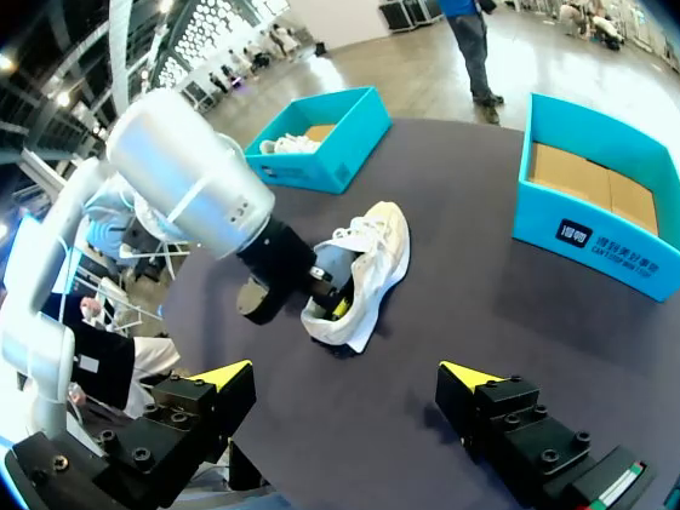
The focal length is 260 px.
Which is closer to the camera if you compare pixel column 247, row 161 and pixel column 445, row 242?
Answer: Pixel column 445, row 242, I think.
Quick one: pixel column 325, row 183 nearer the lens than pixel column 245, row 78?
Answer: Yes.
What's the length of the vector from pixel column 540, row 338 to pixel column 403, row 234, in millimetres?
Answer: 296 mm
How far is pixel column 540, row 338 from where the picture was taken, in millimetres?
Answer: 284 mm or so.
From this vantage point, how far off is pixel column 370, row 350, in millimetres?
Answer: About 409 mm from the camera.
Say how far pixel column 247, row 161 is from pixel column 325, row 183. Use millimetres.
Answer: I'd say 307 mm.
Say whether pixel column 403, row 234 is located less than 1100 mm from the camera that shot this.
Answer: Yes.
